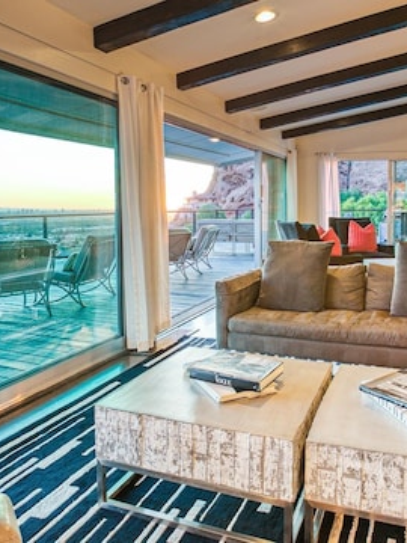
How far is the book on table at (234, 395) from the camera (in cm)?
186.3
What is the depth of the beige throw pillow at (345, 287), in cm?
340.6
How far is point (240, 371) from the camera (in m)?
1.96
